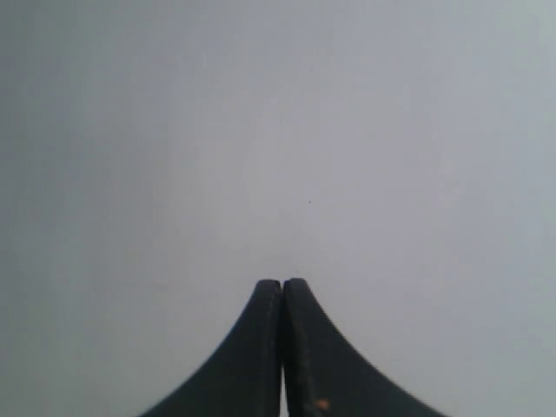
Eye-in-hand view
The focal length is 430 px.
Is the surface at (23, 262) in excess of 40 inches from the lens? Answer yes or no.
no
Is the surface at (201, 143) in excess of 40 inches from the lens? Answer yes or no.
no
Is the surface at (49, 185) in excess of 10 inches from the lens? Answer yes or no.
yes
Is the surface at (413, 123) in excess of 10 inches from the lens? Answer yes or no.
yes
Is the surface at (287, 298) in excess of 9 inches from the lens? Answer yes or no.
no
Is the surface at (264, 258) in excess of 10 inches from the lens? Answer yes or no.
yes
